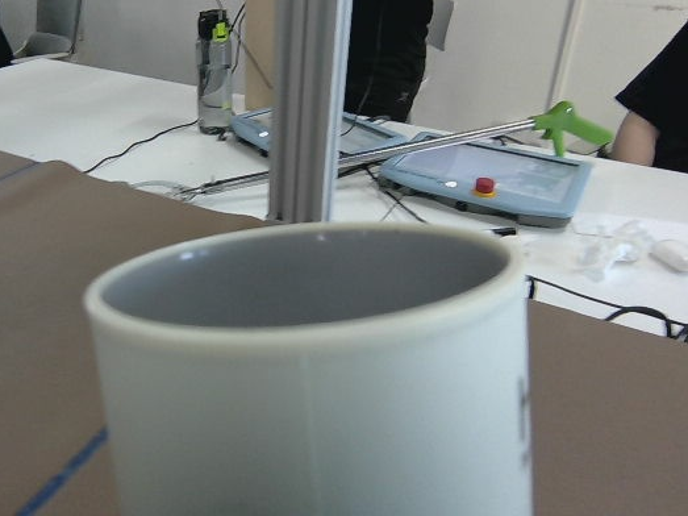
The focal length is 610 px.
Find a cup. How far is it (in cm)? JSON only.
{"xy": [334, 370], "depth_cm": 10.8}
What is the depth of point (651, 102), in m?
1.368
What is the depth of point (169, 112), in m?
1.340
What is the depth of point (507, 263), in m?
0.138
